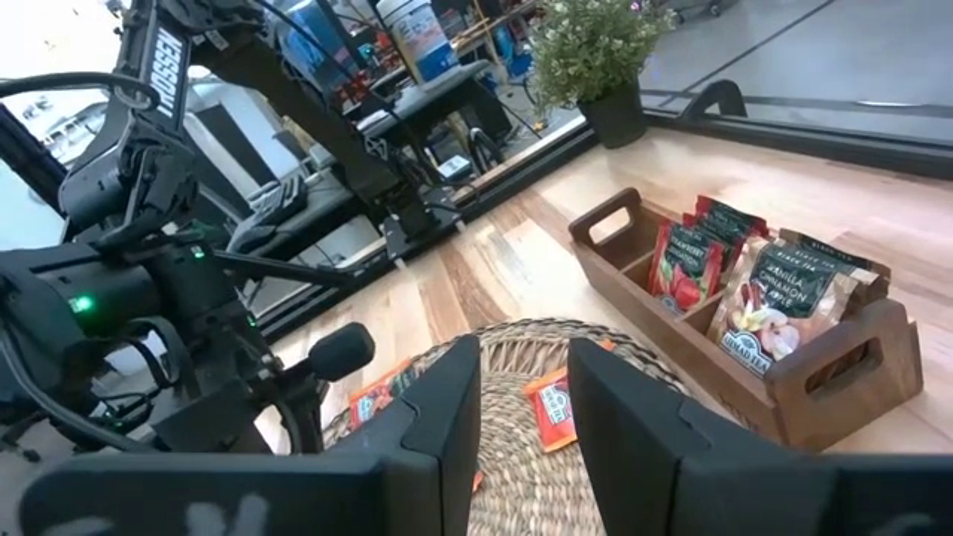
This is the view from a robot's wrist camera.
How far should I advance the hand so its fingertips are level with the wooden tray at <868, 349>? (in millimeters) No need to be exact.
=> 97 millimeters ahead.
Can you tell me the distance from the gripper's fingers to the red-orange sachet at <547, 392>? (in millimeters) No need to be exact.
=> Close to 258 millimeters.
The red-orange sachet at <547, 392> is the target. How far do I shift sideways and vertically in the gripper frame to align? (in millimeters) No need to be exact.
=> It's 38 millimeters right and 152 millimeters down.
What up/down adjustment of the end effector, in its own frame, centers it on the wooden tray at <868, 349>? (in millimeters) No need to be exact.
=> Go 54 millimeters down.
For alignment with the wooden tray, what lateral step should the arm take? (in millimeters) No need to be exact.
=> I'd say 166 millimeters right.
